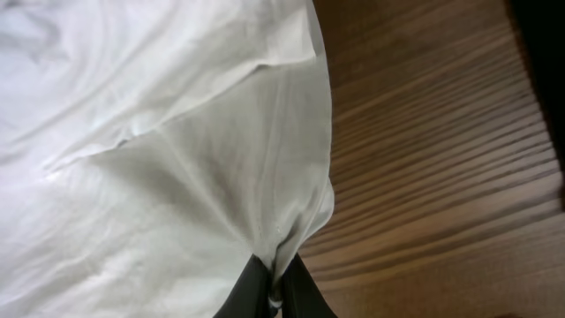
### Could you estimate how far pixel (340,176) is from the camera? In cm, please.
about 23.5cm

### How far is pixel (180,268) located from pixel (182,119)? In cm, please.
about 14.2cm

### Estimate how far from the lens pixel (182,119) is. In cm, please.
about 23.4cm

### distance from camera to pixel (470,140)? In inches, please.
about 8.3in

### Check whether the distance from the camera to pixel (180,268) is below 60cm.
yes

